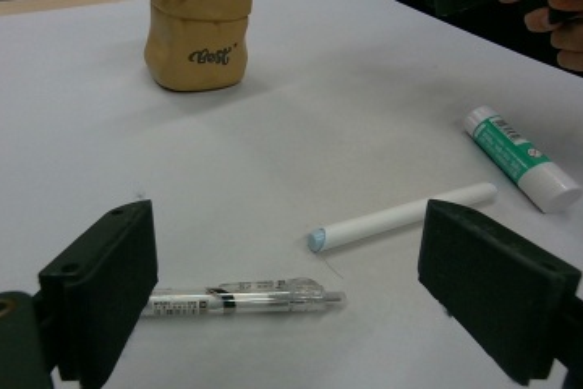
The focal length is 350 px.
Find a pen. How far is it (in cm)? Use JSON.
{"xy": [295, 295], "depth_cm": 16.6}
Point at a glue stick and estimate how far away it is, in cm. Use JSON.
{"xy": [549, 188], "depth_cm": 23.4}
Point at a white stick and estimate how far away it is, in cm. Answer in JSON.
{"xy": [361, 227], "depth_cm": 19.8}
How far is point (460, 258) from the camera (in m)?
0.083
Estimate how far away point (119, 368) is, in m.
0.141
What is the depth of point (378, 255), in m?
0.199
